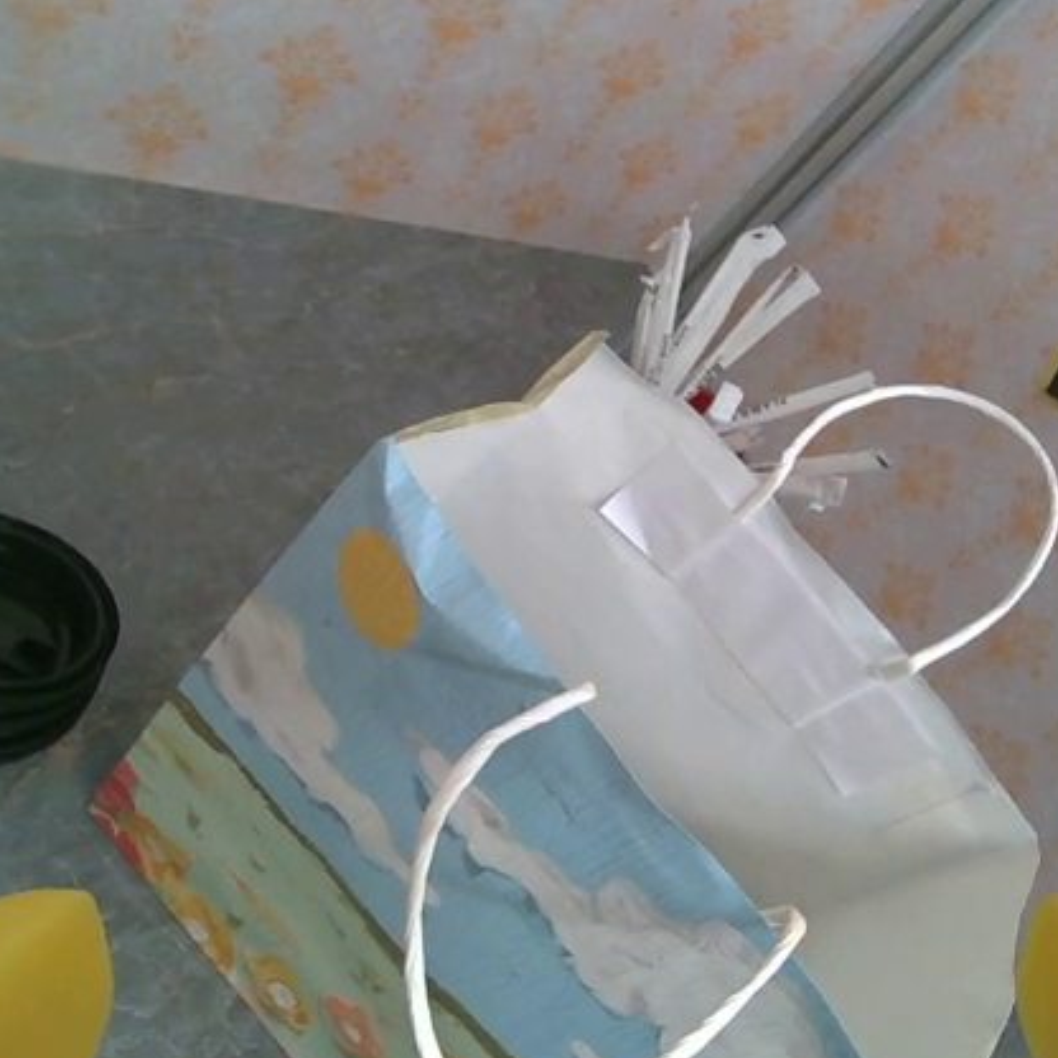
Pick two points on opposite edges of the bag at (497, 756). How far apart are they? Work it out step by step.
True span ~ 28.3 cm
Endpoints: (145, 733), (1001, 789)
Span in the image = sqrt((1001 - 145)**2 + (789 - 733)**2) = 858 px
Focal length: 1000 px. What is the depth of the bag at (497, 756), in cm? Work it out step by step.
Distance from the camera = focal length * true span / span in the image = 1000 * 28.3 / 858 = 33.0 cm
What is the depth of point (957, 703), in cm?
76.6
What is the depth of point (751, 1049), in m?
0.24
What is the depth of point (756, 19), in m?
0.68
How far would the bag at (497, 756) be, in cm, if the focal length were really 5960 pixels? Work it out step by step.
Distance from the camera = focal length * true span / span in the image = 5960 * 28.3 / 858 = 196.6 cm
